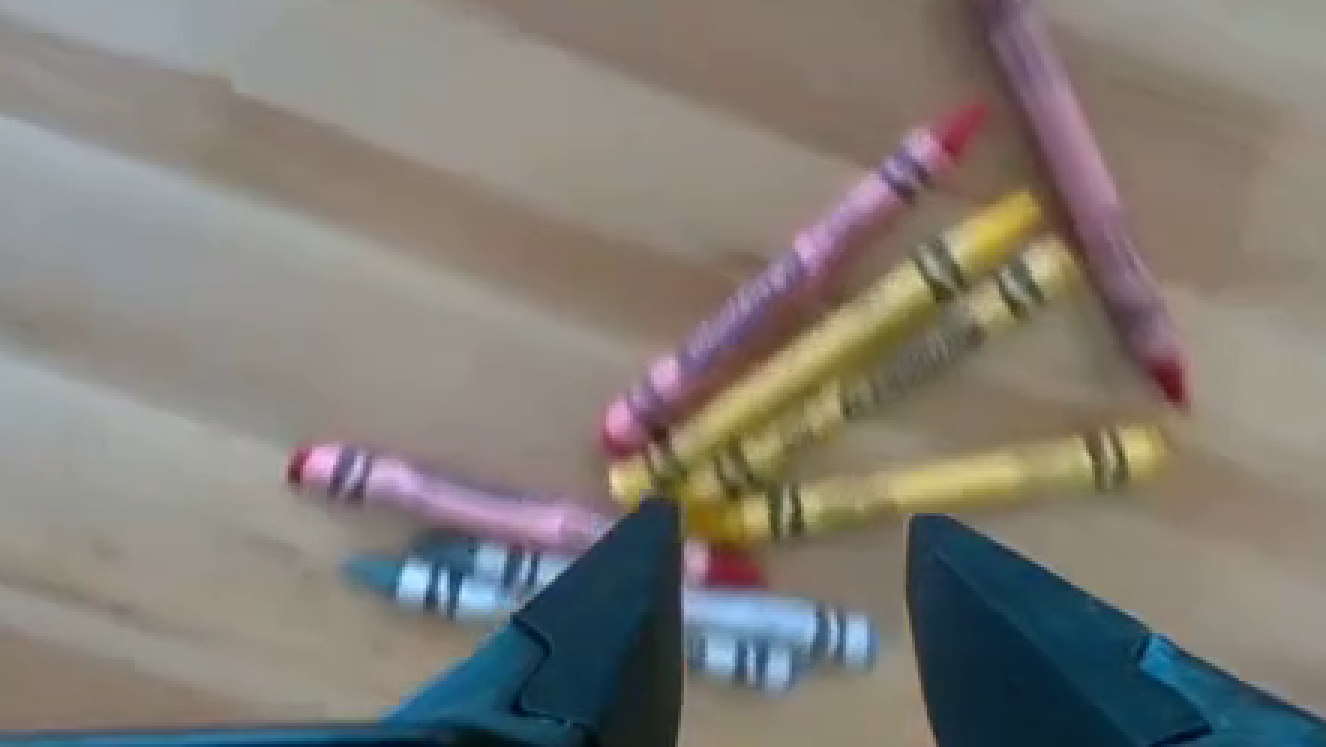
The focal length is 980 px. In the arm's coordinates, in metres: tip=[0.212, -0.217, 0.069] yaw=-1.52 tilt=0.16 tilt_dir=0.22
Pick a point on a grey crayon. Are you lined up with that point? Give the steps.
Grey crayon: pixel (754, 661)
Spot straight below the gripper: (797, 404)
Error right in the image ≈ -0.008 m
Error up in the image ≈ -0.053 m
Image right, in the arm's axes = (cos(yaw), sin(yaw)) = (cos(-1.52), sin(-1.52)) = (0.051, -0.999)
Image up, in the arm's axes = (-sin(yaw), cos(yaw)) = (0.999, 0.051)
Move = error right × image right + error up × image up = -0.008 × (0.051, -0.999) + (-0.053) × (0.999, 0.051) = (-0.053, 0.005) m
Goal = tip + move = (0.212, -0.217) + (-0.053, 0.005) = (0.159, -0.212) m
Distance to move = √((-0.053)² + 0.005²) = 0.053 m
Lined up (within 0.02 m)? 0.053 ≥ 0.02, so no
